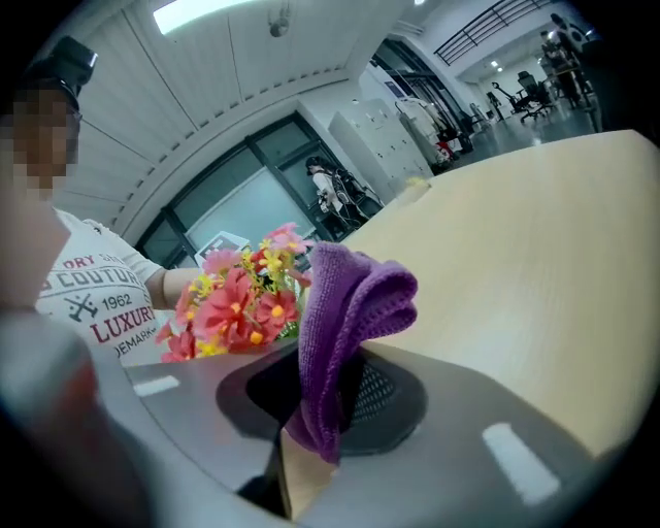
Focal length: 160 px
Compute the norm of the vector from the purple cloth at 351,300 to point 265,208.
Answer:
2.585m
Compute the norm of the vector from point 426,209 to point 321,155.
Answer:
2.609m
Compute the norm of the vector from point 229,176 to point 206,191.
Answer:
0.458m
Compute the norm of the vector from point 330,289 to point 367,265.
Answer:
0.022m
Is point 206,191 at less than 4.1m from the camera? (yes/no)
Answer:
yes
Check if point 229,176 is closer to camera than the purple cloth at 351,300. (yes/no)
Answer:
no
